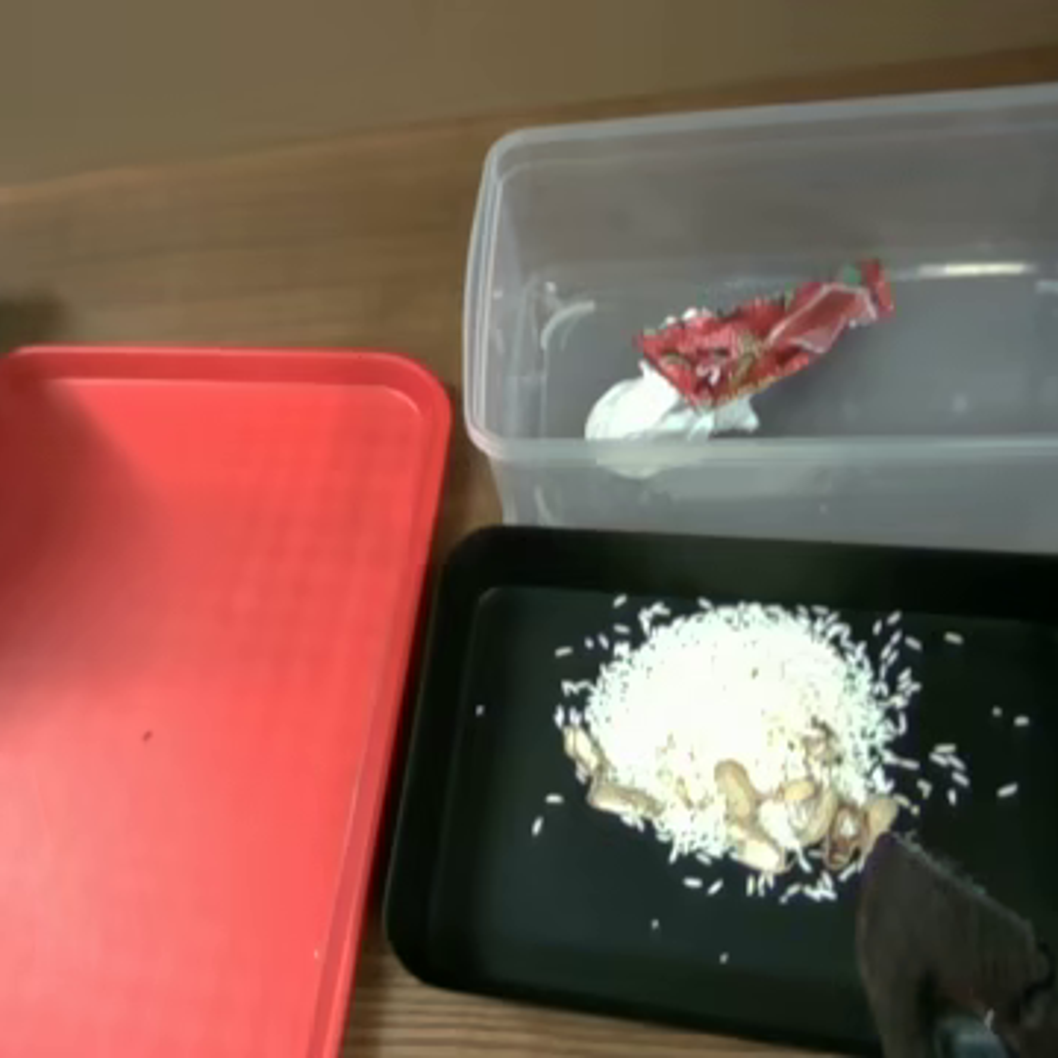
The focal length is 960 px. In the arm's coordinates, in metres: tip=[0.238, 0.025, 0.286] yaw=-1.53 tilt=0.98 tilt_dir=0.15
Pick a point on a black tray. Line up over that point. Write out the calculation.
Black tray: at (556, 915)
Going straight down, the gripper lands at: (529, 1038)
Gap right in the picture ≈ 0.013 m
Gap up in the picture ≈ 0.043 m
Picture right, in the arm's axes = (cos(yaw), sin(yaw)) = (cos(-1.53), sin(-1.53)) = (0.041, -0.999)
Picture up, in the arm's axes = (-sin(yaw), cos(yaw)) = (0.999, 0.041)
Move = gap right × picture right + gap up × picture up = 0.013 × (0.041, -0.999) + 0.043 × (0.999, 0.041) = (0.043, -0.011) m
New position = tip + move = (0.238, 0.025) + (0.043, -0.011) = (0.281, 0.014) m
Length of the move = √(0.043² + (-0.011)²) = 0.044 m
Already lined up (within 0.02 m)? 0.044 ≥ 0.02, so no
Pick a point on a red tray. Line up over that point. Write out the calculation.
Red tray: at (104, 695)
Going straight down, the gripper lands at: (529, 1038)
Gap right in the picture ≈ -0.190 m
Gap up in the picture ≈ 0.144 m
Picture right, in the arm's axes = (cos(yaw), sin(yaw)) = (cos(-1.53), sin(-1.53)) = (0.041, -0.999)
Picture up, in the arm's axes = (-sin(yaw), cos(yaw)) = (0.999, 0.041)
Move = gap right × picture right + gap up × picture up = -0.190 × (0.041, -0.999) + 0.144 × (0.999, 0.041) = (0.136, 0.196) m
New position = tip + move = (0.238, 0.025) + (0.136, 0.196) = (0.374, 0.221) m
Length of the move = √(0.136² + 0.196²) = 0.239 m
Already lined up (within 0.02 m)? 0.239 ≥ 0.02, so no
